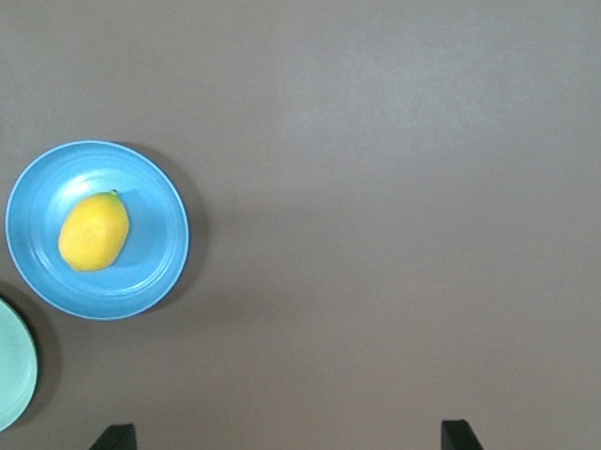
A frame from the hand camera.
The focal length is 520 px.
Prompt: Give the depth of the point at 295,334 relative to the camera. Answer in a sentence.
Response: The camera is separated from the point at 295,334 by 61.3 centimetres.

Prompt: More than 30 centimetres between the camera and the point at 482,172? (yes/no)
Response: Yes

Prompt: distance the point at 170,67 and the point at 80,235
Answer in a sentence.
Response: distance from the point at 170,67 to the point at 80,235 is roughly 20.4 centimetres

Prompt: Is the gap between the camera and the point at 473,335 smaller than 30 centimetres? (yes/no)
Response: No

Prompt: What's the length of the vector from the point at 313,246 to the point at 139,285? Answer in a sentence.
Response: The estimated distance from the point at 139,285 to the point at 313,246 is 20.4 centimetres.

Prompt: Estimate how far from the lens the point at 80,235 is. Answer in a sentence.
Response: The camera is separated from the point at 80,235 by 53.5 centimetres.

Prompt: For the log: distance between the point at 482,172 and the point at 473,335? Reply in plain English.
Response: Straight-line distance, the point at 482,172 to the point at 473,335: 19.4 centimetres.

